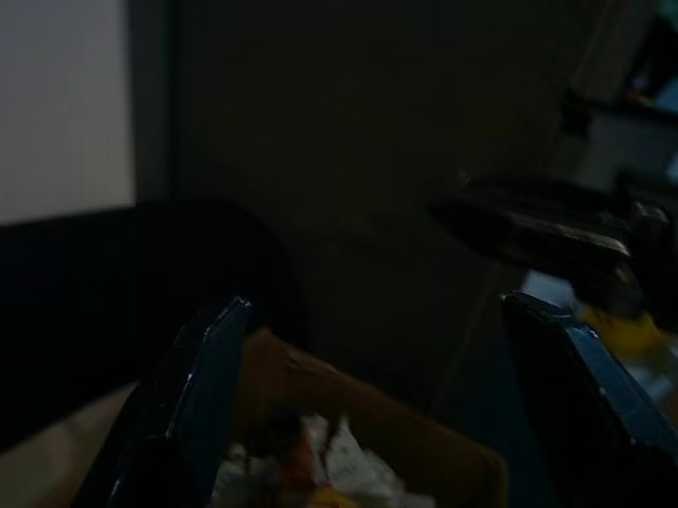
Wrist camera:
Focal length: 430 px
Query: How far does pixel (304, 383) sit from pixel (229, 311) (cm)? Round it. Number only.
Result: 42
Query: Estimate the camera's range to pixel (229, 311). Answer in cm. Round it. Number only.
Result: 9
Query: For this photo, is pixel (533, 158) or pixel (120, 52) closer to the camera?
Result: pixel (120, 52)
